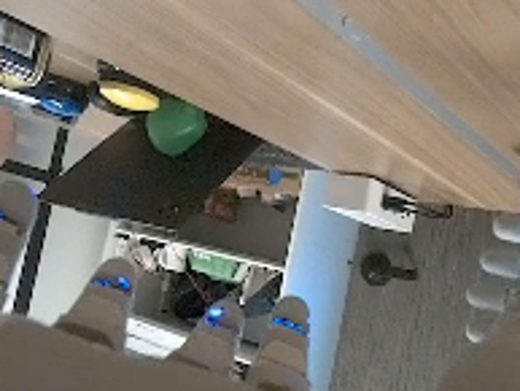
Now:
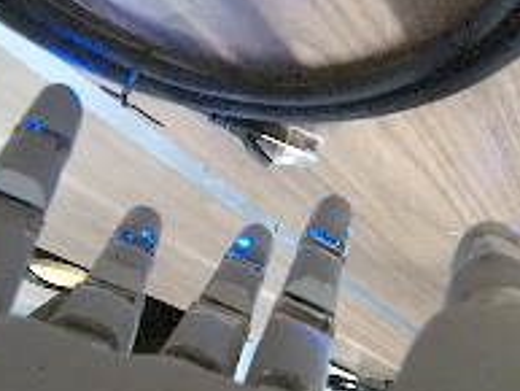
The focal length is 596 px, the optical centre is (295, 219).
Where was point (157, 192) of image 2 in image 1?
out of view
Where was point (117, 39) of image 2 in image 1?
out of view
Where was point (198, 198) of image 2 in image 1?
out of view
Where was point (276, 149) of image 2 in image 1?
out of view
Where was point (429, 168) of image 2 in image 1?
out of view
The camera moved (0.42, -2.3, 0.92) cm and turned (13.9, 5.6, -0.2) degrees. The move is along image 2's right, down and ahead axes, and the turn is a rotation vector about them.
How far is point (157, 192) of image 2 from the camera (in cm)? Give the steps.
Match in image 1: out of view, so can't triangulate
Depth ≈ 32.9 cm
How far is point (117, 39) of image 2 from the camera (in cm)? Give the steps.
Match in image 1: out of view, so can't triangulate
Depth ≈ 19.3 cm
